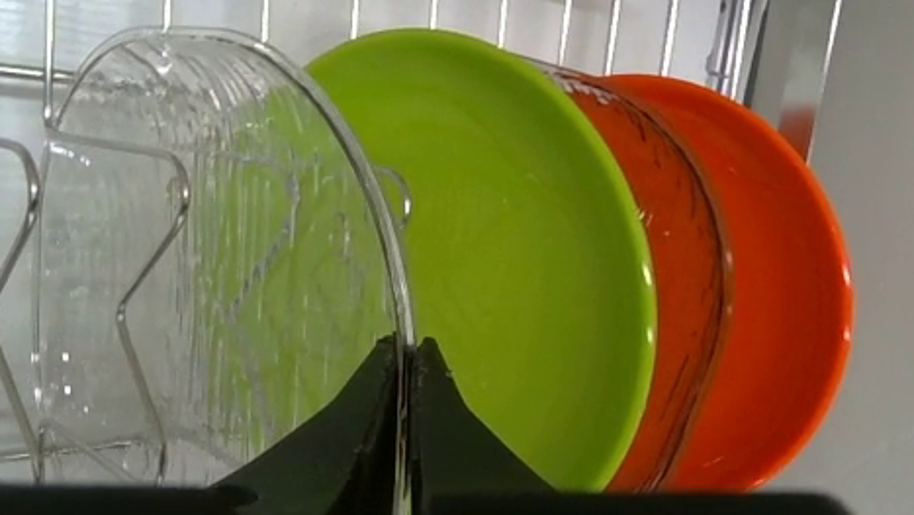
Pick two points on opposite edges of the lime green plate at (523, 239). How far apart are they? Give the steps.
Real span ≈ 12.1 cm
Opposite edges: (427, 30), (613, 470)
Apparent span = √((613 − 427)² + (470 − 30)²) = 478 px
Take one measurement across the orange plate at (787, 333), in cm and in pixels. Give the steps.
Real span ≈ 12.0 cm
Opposite edges: (712, 91), (771, 474)
Apparent span = √((771 − 712)² + (474 − 91)²) = 388 px
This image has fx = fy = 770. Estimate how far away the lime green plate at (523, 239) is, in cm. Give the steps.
Depth = focal length × real span / apparent span = 770 × 12.1 / 478 = 19.5 cm
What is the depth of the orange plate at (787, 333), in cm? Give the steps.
Depth = focal length × real span / apparent span = 770 × 12.0 / 388 = 23.8 cm
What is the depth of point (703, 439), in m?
0.247
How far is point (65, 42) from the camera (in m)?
0.226
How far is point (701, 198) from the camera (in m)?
0.191
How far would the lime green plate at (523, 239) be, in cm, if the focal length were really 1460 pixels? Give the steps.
Depth = focal length × real span / apparent span = 1460 × 12.1 / 478 = 37.0 cm
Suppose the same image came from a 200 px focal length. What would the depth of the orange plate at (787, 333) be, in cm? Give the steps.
Depth = focal length × real span / apparent span = 200 × 12.0 / 388 = 6.2 cm
